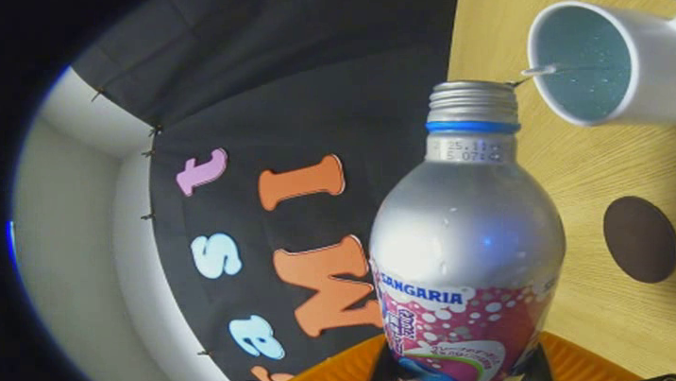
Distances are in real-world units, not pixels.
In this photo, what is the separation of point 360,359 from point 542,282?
7.8 cm

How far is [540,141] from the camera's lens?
288 mm

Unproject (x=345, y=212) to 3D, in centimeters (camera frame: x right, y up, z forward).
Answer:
(1.9, -6.9, 87.5)

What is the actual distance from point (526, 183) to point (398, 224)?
3.9 centimetres

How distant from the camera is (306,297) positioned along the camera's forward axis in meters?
0.910

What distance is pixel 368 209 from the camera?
858mm

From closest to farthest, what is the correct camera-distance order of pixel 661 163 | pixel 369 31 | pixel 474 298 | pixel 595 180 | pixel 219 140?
pixel 474 298, pixel 661 163, pixel 595 180, pixel 369 31, pixel 219 140

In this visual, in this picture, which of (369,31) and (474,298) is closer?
(474,298)

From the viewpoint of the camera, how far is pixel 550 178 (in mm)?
284

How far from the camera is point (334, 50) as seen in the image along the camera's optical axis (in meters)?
0.802

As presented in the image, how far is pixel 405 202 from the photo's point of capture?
0.084 metres

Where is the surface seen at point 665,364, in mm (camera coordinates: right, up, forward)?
(266, -174, 107)

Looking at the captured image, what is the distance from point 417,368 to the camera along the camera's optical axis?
92 mm

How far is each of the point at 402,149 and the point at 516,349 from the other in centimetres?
78.3

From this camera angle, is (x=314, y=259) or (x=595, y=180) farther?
(x=314, y=259)

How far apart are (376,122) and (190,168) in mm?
665

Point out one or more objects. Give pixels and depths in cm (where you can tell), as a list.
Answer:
- white cup (669, 72)
- dark round coaster (640, 239): 15.4 cm
- silver aluminium bottle (465, 251): 7.0 cm
- white wall (75, 251)

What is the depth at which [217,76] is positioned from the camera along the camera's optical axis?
881 millimetres
